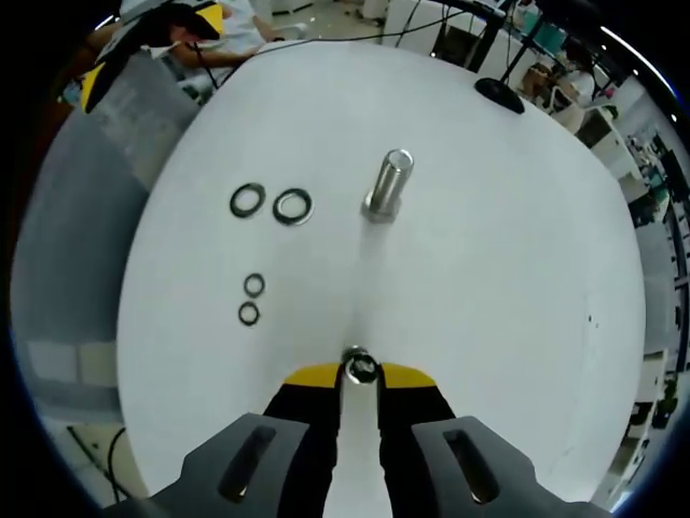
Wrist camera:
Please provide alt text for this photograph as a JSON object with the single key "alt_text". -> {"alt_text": "Wrist-camera view of a gripper with yellow-tipped fingers above a white table holding a bolt and several rings."}
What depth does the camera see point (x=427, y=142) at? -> It's roughly 21.5 centimetres from the lens.
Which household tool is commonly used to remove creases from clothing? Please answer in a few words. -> A clothes iron
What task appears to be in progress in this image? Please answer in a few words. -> Handling small hardware with a gripper
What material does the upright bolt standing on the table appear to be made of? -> The bolt appears to be made of silvery metal.
